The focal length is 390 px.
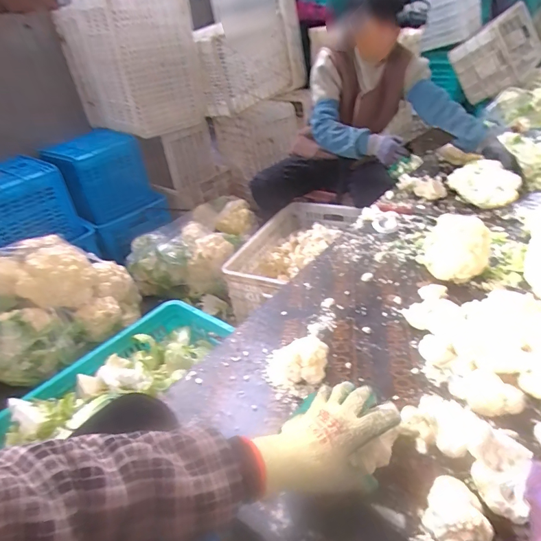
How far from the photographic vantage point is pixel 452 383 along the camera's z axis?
0.609 m

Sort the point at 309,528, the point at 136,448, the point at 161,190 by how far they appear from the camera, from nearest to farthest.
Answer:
the point at 136,448, the point at 309,528, the point at 161,190

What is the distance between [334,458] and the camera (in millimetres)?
439

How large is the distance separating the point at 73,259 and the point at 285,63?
1.476 m

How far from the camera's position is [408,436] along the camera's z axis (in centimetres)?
53.3

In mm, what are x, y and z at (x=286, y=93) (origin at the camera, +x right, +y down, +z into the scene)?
(86, -945, 2070)

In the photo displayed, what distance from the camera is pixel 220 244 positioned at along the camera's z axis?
4.693 feet

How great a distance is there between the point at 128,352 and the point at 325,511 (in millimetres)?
703

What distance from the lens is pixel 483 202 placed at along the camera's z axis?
3.604 ft

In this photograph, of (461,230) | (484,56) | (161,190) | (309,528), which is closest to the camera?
(309,528)

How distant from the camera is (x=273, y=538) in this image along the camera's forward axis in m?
0.452

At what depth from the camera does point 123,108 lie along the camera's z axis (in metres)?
2.149

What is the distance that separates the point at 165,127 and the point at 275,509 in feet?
5.779

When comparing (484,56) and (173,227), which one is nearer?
(173,227)

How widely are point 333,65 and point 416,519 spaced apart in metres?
1.253

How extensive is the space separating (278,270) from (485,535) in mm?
1042

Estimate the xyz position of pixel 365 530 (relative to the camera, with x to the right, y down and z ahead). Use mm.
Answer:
(110, 300, 446)

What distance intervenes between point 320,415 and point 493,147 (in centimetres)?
104.0

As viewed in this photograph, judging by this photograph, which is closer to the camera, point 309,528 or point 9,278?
point 309,528

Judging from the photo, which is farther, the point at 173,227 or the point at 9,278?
the point at 173,227

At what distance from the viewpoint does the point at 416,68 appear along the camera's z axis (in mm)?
1295

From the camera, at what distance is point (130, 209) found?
5.984 feet

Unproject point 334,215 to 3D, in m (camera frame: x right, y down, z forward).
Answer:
(0.247, -0.212, 1.506)
